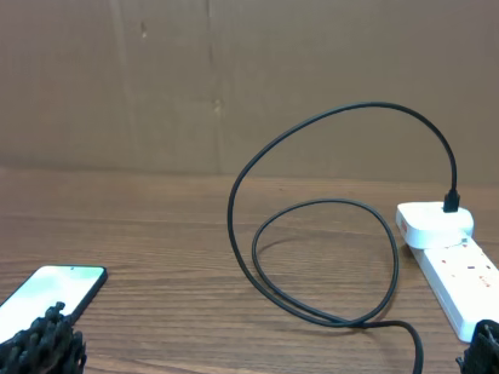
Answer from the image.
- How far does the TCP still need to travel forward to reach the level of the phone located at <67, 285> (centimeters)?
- about 23.9 centimeters
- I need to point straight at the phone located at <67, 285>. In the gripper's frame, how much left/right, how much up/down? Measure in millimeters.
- left by 211 millimeters and down by 169 millimeters
